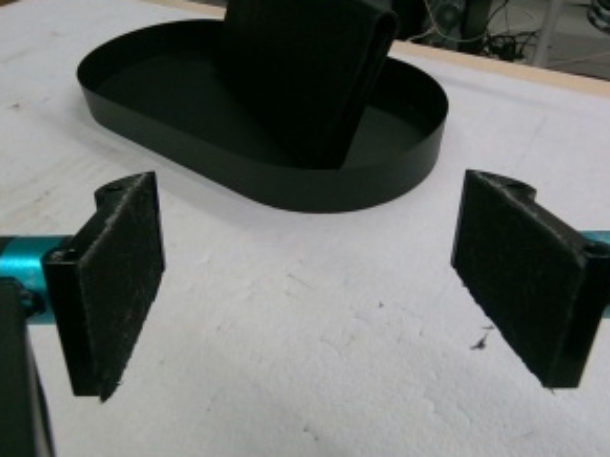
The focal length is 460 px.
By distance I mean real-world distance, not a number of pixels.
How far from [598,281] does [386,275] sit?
14.7cm

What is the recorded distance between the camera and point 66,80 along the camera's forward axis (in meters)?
0.401

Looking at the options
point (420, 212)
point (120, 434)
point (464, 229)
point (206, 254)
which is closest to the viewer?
point (464, 229)

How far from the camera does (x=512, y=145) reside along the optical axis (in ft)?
0.987

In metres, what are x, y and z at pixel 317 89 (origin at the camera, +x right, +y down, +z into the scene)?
(0.007, -0.082, 0.268)

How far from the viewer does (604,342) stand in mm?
193

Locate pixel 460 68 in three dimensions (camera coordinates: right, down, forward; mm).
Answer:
(130, -135, 392)

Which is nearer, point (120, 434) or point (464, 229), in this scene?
point (464, 229)

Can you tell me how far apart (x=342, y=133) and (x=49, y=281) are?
0.692 ft

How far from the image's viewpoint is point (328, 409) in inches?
6.78

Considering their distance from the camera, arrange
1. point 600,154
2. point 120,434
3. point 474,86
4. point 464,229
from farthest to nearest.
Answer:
point 474,86
point 600,154
point 120,434
point 464,229

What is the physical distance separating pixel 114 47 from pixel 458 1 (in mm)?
1529

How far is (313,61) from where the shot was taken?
0.271 metres

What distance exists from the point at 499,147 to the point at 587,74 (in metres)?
1.776

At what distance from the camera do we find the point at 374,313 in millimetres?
205

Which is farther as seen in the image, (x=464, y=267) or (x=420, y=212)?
(x=420, y=212)

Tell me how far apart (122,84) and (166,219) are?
0.193 metres

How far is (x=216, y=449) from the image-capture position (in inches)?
6.36

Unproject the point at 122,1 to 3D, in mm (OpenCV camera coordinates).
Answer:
(-242, -302, 584)

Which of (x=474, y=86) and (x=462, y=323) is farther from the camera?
(x=474, y=86)

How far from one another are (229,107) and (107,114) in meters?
0.089

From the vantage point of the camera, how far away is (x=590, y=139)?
304 mm

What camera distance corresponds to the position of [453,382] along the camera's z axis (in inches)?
7.10
